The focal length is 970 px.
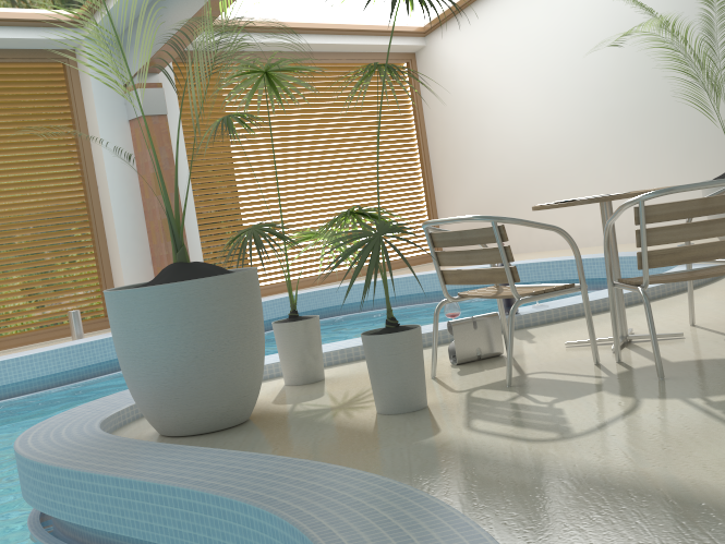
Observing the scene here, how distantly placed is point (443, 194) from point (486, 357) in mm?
9248

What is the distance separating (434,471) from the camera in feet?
9.58

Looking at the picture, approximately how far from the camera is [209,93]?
11.8 m

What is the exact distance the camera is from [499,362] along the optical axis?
4699 millimetres

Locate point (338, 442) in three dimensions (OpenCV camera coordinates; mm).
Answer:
(-87, 617, 3490)

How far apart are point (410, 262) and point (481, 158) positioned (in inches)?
68.1

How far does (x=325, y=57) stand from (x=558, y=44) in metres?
2.98

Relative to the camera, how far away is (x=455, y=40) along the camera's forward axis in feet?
44.0

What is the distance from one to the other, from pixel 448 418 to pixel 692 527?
4.98 ft

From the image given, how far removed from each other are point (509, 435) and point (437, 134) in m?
10.9

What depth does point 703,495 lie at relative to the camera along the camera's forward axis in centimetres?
237

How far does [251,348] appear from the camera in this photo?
13.1ft

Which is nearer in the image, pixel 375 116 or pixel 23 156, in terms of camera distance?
pixel 23 156

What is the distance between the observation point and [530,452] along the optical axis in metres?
2.98

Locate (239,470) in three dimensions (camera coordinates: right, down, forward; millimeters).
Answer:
(-378, 609, 2943)

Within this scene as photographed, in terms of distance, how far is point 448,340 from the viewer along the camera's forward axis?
563cm

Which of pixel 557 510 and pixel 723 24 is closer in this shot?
pixel 557 510

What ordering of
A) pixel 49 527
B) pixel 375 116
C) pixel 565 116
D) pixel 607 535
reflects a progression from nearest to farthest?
pixel 607 535
pixel 49 527
pixel 565 116
pixel 375 116

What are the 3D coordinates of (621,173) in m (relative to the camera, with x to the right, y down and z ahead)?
(3.14, -1.19, 11.87)

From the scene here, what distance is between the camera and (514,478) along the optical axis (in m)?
2.74

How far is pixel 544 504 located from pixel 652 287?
13.3ft

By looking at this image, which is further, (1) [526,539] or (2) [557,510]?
(2) [557,510]

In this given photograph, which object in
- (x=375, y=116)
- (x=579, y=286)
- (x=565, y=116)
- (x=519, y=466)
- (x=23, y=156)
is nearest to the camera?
(x=519, y=466)
